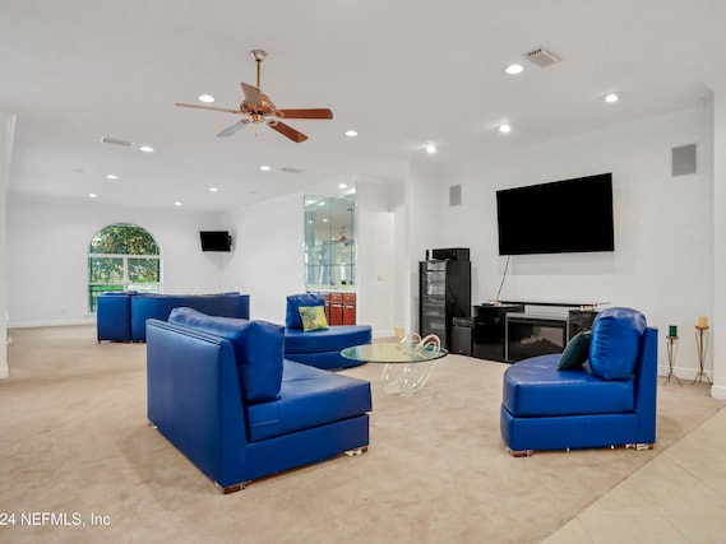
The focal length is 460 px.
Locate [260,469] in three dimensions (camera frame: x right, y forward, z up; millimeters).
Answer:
(-550, 2521, -1070)

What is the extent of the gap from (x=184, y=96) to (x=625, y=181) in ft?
16.6

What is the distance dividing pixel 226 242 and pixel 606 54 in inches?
430

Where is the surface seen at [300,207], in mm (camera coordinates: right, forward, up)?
(-1371, 10261, 1437)

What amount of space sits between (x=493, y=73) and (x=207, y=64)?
8.17 ft

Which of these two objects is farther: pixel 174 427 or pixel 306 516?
pixel 174 427

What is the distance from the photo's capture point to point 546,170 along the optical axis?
6261 mm

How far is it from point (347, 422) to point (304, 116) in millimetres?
2364

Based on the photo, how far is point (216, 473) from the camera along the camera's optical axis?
245 centimetres

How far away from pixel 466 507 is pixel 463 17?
10.2ft

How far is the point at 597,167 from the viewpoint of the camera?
5.73 meters

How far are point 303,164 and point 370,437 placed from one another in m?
5.38

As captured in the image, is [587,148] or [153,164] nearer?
[587,148]

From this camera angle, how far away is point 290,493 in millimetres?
2432

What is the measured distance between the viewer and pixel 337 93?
4.60m

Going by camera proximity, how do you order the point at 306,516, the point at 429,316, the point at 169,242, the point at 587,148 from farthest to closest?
1. the point at 169,242
2. the point at 429,316
3. the point at 587,148
4. the point at 306,516

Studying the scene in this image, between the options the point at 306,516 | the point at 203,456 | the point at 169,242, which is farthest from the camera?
the point at 169,242

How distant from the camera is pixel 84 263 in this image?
11636 mm

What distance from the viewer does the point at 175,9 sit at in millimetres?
3166

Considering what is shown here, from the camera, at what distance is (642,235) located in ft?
17.5

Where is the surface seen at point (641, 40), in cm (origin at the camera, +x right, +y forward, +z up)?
(214, 349, 179)

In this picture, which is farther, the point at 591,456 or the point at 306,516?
the point at 591,456

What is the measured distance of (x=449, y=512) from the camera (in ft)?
7.31
